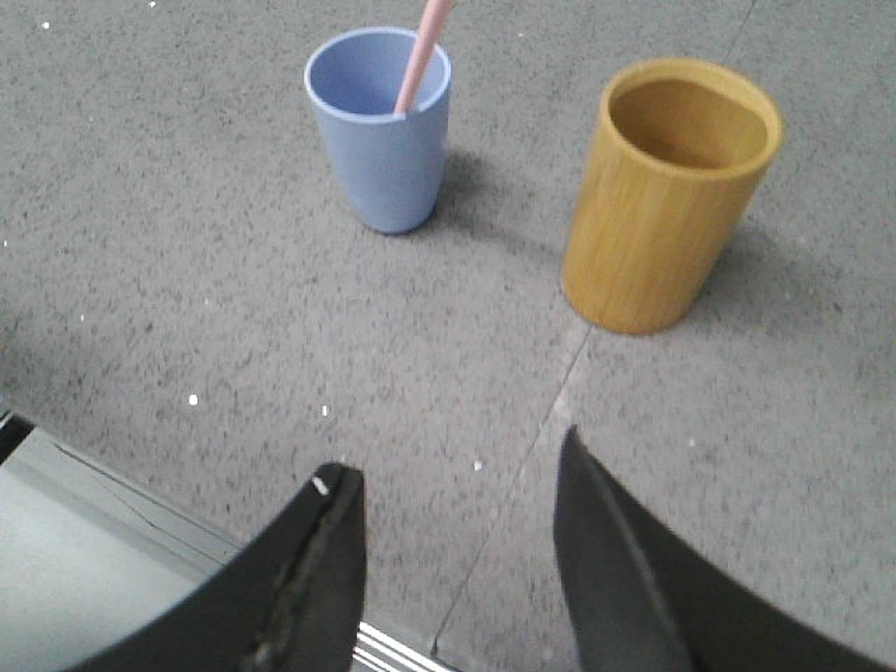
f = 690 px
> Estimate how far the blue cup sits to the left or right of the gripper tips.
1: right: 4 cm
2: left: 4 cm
2
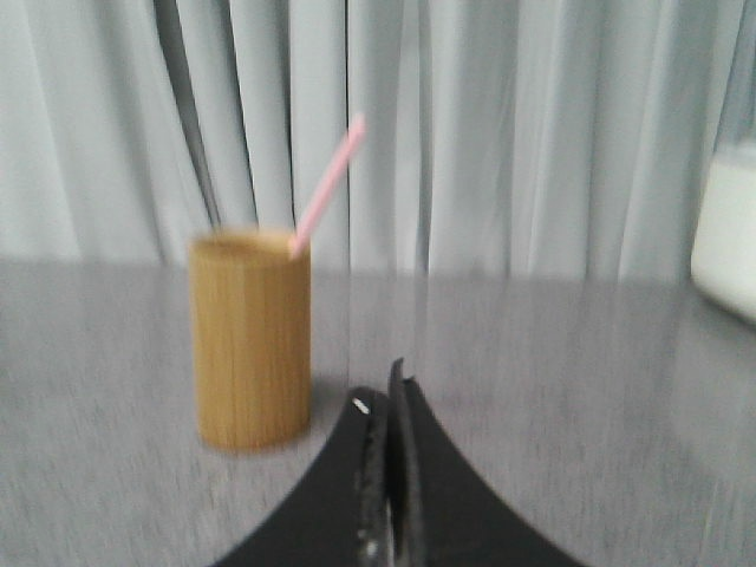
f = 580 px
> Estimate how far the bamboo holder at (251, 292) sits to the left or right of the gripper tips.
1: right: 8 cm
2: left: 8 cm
2
